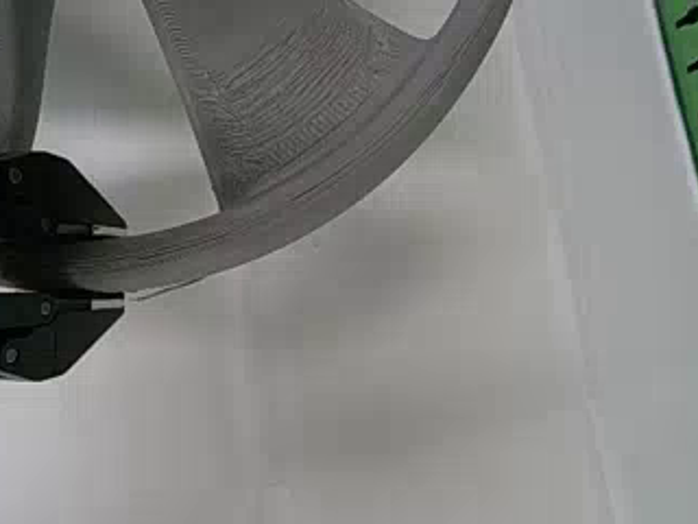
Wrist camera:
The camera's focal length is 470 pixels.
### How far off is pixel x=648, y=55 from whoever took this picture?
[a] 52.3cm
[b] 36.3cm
a

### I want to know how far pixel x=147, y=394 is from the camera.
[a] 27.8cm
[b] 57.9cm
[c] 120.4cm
a

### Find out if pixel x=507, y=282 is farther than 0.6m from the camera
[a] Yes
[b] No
b

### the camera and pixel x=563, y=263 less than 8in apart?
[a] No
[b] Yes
a

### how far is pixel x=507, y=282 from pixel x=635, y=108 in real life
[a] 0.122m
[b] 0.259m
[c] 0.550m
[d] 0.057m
b

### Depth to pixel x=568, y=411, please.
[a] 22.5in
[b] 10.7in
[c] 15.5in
c

